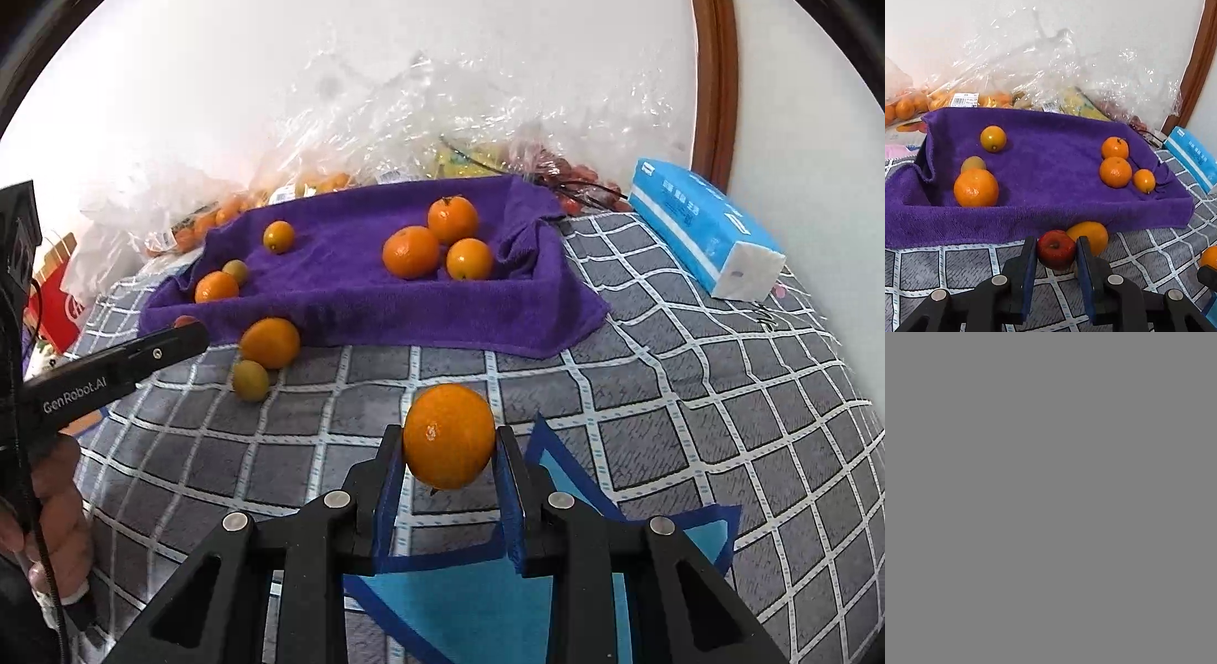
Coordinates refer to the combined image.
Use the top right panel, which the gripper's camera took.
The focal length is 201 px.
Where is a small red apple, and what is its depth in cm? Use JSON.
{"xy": [1056, 251], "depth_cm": 10.7}
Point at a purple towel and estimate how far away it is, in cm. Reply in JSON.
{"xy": [1046, 166], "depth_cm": 25.0}
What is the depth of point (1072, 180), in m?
0.242
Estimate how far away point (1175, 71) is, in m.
0.481
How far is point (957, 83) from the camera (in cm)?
29.5
